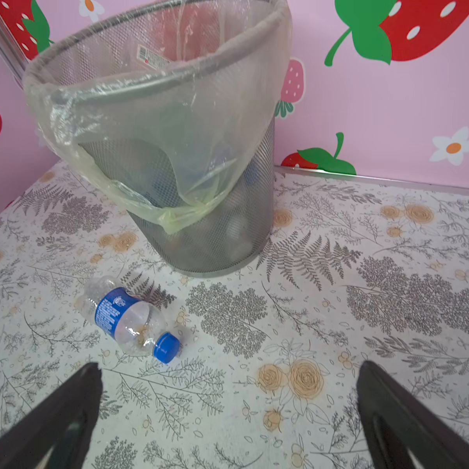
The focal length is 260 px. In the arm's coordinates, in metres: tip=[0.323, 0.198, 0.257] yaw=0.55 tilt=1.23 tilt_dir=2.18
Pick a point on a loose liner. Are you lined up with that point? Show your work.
Loose liner: at (183, 162)
Going straight down, the gripper lands at: (266, 453)
Error right in the image ≈ -0.039 m
Error up in the image ≈ 0.160 m
Image right, in the arm's axes = (cos(yaw), sin(yaw)) = (cos(0.55), sin(0.55)) = (0.853, 0.523)
Image up, in the arm's axes = (-sin(yaw), cos(yaw)) = (-0.523, 0.853)
Move = error right · image right + error up · image up = -0.039 · (0.853, 0.523) + 0.160 · (-0.523, 0.853) = (-0.117, 0.116) m
Goal = tip + move = (0.323, 0.198) + (-0.117, 0.116) = (0.206, 0.314) m
Length of the move = √((-0.117)² + 0.116²) = 0.165 m
Lined up (within 0.02 m)? 0.165 ≥ 0.02, so no
